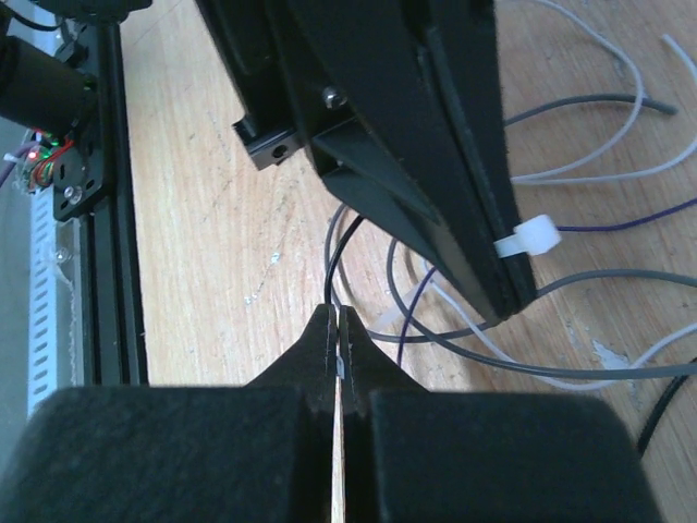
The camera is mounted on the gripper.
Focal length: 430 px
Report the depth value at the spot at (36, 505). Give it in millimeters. approximately 29 mm
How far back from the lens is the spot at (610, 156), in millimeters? approximately 169 mm
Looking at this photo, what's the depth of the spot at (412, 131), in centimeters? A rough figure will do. approximately 10 cm
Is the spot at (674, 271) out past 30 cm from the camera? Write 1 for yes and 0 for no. 0
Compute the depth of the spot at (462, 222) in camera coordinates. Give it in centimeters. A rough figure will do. approximately 11 cm
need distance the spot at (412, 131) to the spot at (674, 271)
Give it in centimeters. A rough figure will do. approximately 12 cm
